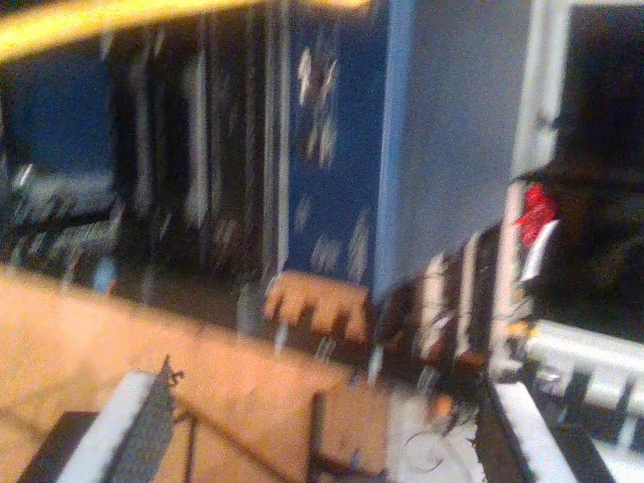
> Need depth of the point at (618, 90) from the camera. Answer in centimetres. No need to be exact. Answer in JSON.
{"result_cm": 61}
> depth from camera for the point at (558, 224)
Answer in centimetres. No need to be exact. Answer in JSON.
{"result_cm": 65}
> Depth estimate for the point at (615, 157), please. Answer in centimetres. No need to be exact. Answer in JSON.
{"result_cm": 63}
